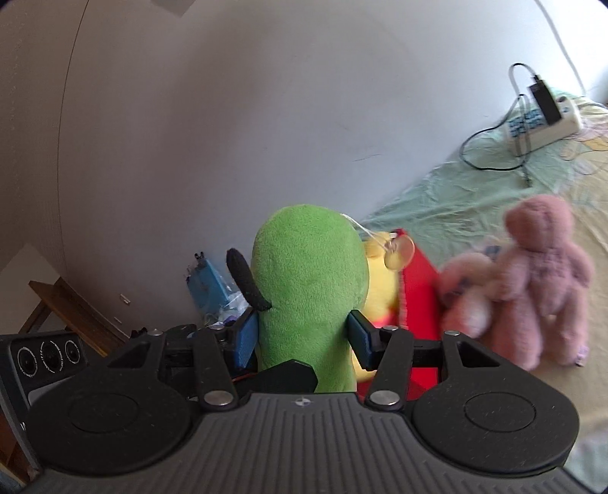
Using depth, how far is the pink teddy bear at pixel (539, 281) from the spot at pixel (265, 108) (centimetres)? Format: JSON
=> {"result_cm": 66.4}
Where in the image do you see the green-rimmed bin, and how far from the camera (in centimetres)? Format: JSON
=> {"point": null, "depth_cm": null}
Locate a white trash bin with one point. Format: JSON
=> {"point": null}
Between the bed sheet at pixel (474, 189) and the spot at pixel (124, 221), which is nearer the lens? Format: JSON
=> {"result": "bed sheet at pixel (474, 189)"}
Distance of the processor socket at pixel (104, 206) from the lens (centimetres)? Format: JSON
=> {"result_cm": null}
